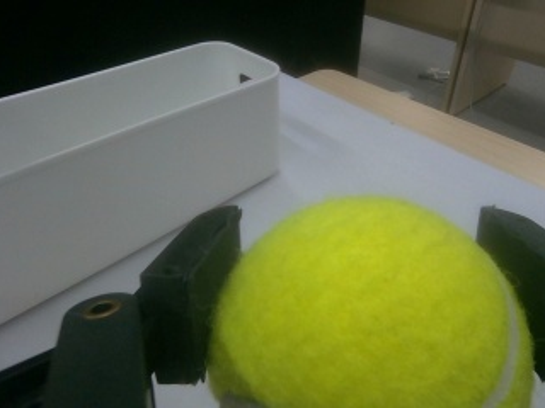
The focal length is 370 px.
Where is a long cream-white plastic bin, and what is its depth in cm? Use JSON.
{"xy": [106, 153], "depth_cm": 21.1}
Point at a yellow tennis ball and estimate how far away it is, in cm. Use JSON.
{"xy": [368, 317], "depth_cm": 6.5}
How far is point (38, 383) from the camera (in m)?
0.062
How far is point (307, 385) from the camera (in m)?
0.062
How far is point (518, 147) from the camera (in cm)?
40.9
